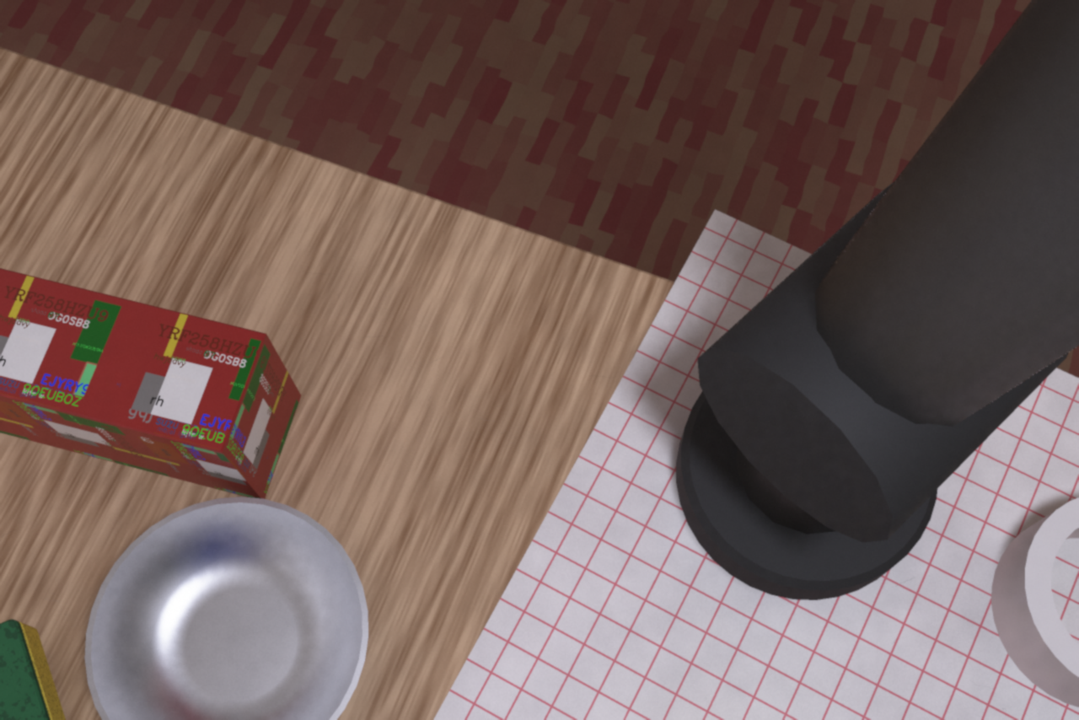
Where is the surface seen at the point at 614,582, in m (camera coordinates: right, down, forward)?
(0.040, 0.116, 0.640)

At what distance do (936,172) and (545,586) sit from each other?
364 millimetres

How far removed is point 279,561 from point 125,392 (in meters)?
0.122

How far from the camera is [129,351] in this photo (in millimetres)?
592

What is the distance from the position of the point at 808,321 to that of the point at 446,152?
1.264 m

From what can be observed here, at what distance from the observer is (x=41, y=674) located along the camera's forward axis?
2.004 ft

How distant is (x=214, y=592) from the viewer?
63.7cm

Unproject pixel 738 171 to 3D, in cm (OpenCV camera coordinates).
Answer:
(26.8, -25.5, 165.2)

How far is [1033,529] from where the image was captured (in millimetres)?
614

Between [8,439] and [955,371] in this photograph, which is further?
[8,439]

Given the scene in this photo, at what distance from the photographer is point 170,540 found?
2.056 feet

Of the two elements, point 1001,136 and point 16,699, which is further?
point 16,699

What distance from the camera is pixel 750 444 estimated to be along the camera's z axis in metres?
0.513

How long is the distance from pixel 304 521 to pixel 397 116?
114.8 cm

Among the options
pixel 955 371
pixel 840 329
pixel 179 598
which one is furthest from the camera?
pixel 179 598

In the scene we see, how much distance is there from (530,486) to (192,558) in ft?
0.592

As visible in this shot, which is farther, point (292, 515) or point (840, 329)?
point (292, 515)

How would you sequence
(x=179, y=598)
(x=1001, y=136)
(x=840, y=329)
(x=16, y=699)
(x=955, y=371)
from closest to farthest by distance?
1. (x=1001, y=136)
2. (x=955, y=371)
3. (x=840, y=329)
4. (x=16, y=699)
5. (x=179, y=598)

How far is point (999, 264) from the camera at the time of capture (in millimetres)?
322

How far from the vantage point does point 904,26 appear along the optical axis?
1.735 metres

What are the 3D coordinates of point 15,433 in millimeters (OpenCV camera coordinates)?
(-284, 40, 664)

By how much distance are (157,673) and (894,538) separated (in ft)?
1.240

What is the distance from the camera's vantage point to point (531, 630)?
63.1cm
